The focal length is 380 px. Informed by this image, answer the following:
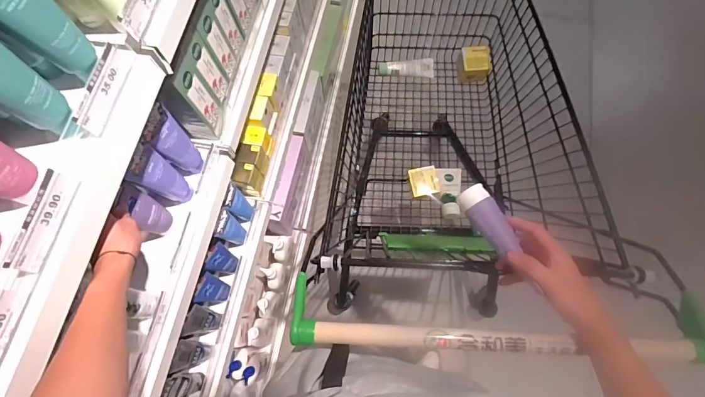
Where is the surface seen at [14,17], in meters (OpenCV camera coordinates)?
(-0.309, -0.166, 0.345)

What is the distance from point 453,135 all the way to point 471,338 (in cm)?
74.7

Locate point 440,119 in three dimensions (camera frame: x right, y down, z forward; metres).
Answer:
(0.256, -0.229, 1.096)

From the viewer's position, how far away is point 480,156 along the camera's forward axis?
107.2 centimetres

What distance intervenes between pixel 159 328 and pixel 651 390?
646 mm

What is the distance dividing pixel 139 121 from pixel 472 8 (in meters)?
0.873

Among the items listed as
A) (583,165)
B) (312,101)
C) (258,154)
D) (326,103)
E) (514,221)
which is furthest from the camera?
(326,103)

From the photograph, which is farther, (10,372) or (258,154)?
(258,154)

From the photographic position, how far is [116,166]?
0.441m

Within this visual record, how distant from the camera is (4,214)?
0.410 meters

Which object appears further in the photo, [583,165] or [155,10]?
[583,165]

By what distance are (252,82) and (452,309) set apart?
0.938 metres

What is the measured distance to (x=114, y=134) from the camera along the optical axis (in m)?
0.438

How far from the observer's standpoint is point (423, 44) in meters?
1.078

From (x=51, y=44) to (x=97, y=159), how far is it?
12.0 centimetres

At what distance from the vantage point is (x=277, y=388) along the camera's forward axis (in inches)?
20.01

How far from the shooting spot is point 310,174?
1300 millimetres

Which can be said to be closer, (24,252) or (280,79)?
(24,252)

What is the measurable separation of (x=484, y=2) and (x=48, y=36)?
3.058 ft

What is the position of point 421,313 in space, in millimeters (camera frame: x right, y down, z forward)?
(229, 384, 1259)

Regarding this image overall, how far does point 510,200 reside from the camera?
96.6 centimetres

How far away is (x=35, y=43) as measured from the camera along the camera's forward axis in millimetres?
371

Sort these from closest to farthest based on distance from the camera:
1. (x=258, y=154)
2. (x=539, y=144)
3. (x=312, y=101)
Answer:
(x=539, y=144) < (x=258, y=154) < (x=312, y=101)
